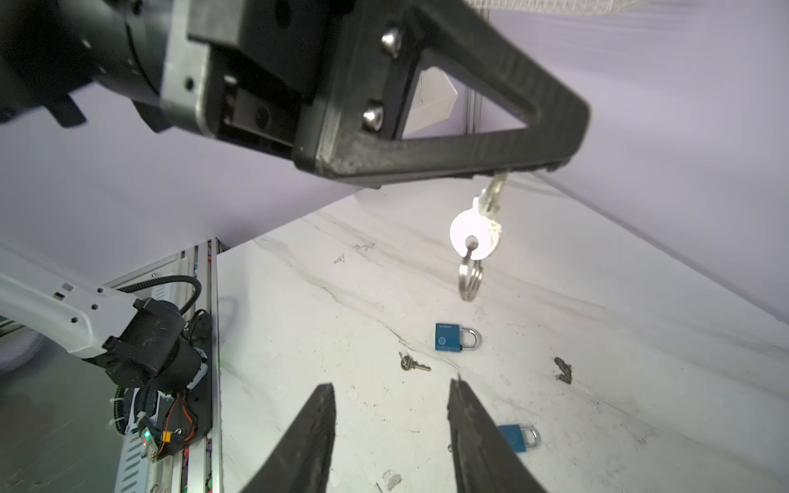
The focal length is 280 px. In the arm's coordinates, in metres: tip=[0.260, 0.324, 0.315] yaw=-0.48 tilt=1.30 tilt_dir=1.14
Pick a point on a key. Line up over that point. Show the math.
Key: pixel (475, 230)
Going straight down, the gripper lands: below the picture
Gap right in the picture ~ 0.037 m
Gap up in the picture ~ 0.037 m
Picture right, in the arm's axes = (cos(yaw), sin(yaw)) = (cos(-0.48), sin(-0.48)) = (0.887, -0.462)
Picture up, in the arm's axes = (-sin(yaw), cos(yaw)) = (0.462, 0.887)
Move = gap right * picture right + gap up * picture up = 0.037 * (0.887, -0.462) + 0.037 * (0.462, 0.887) = (0.050, 0.016) m
New position = tip + move = (0.260, 0.324) + (0.050, 0.016) = (0.310, 0.340) m
Length of the move = sqrt(0.050**2 + 0.016**2) = 0.052 m
Lined up already (within 0.02 m)? 0.052 >= 0.02, so no
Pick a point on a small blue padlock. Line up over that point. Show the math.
Small blue padlock: pixel (448, 331)
Going straight down, the gripper lands: below the picture
Gap right in the picture ~ 0.043 m
Gap up in the picture ~ 0.178 m
Picture right, in the arm's axes = (cos(yaw), sin(yaw)) = (cos(-0.48), sin(-0.48)) = (0.887, -0.462)
Picture up, in the arm's axes = (-sin(yaw), cos(yaw)) = (0.462, 0.887)
Move = gap right * picture right + gap up * picture up = 0.043 * (0.887, -0.462) + 0.178 * (0.462, 0.887) = (0.120, 0.138) m
New position = tip + move = (0.260, 0.324) + (0.120, 0.138) = (0.380, 0.462) m
Length of the move = sqrt(0.120**2 + 0.138**2) = 0.183 m
Lined up already (within 0.02 m)? 0.183 >= 0.02, so no
